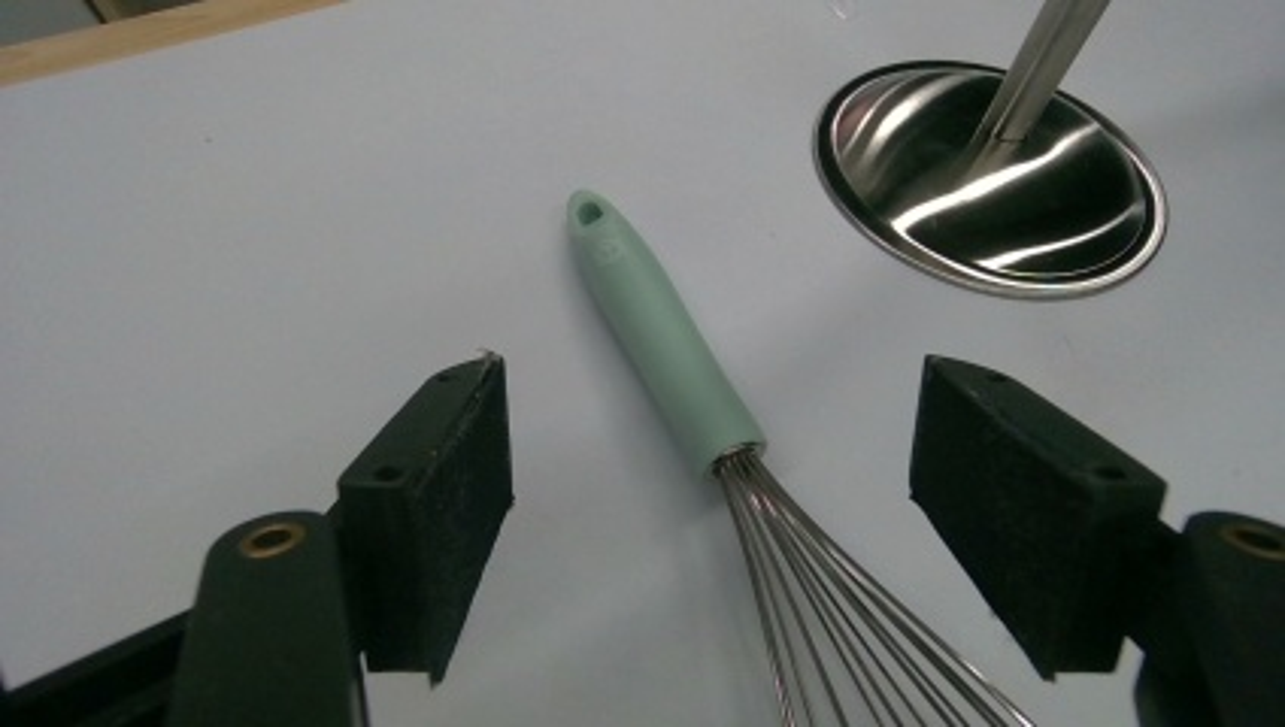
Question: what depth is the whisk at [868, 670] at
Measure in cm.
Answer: roughly 17.0 cm

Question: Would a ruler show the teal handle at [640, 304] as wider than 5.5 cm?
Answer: no

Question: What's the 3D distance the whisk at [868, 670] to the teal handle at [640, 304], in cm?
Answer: roughly 12.1 cm

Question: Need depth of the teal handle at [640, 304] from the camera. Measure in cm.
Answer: roughly 20.7 cm

